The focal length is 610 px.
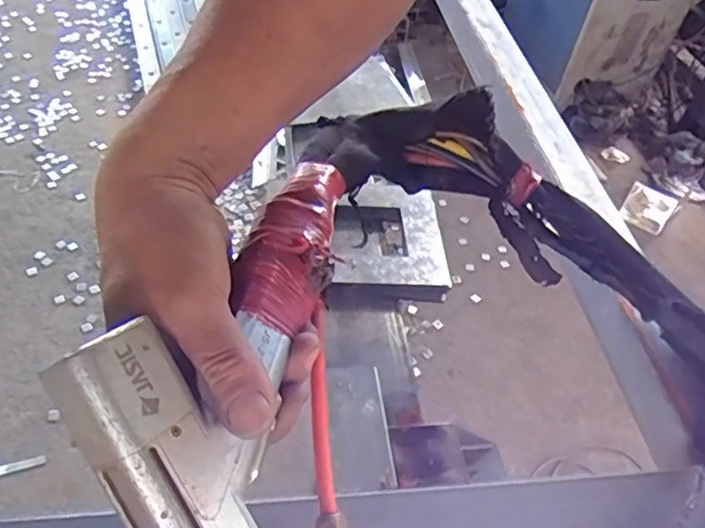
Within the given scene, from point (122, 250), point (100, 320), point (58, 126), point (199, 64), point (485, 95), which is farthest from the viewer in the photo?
point (58, 126)

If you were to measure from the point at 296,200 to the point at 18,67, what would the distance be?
201.2 cm

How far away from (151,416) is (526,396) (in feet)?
4.154

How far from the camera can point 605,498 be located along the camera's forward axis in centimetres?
35.5

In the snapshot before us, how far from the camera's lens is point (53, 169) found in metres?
1.663

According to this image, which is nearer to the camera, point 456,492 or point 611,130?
point 456,492

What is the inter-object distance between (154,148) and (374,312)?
247mm

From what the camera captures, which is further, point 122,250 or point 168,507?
point 122,250

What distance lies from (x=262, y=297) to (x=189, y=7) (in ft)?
8.232

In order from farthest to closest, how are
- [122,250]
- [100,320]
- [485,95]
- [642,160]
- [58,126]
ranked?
[642,160] > [58,126] > [100,320] > [485,95] > [122,250]

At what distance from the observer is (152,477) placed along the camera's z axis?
0.719 ft

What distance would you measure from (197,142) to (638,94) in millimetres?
2099

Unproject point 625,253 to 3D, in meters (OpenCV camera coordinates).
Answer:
(0.187, -0.007, 0.423)

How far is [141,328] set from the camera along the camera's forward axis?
9.26 inches

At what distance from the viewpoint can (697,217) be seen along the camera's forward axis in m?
1.822

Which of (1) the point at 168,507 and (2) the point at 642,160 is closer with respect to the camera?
(1) the point at 168,507

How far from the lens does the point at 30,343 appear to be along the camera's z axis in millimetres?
1314

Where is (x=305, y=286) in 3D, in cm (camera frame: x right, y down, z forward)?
(-2.4, 1.1, 30.5)

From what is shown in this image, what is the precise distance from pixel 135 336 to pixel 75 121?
1806mm

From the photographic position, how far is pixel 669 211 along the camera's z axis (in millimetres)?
1828

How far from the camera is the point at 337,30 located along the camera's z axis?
339 millimetres

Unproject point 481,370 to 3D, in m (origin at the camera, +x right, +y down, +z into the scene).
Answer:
(0.299, 0.248, 1.417)

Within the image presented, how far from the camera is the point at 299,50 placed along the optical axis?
0.324m
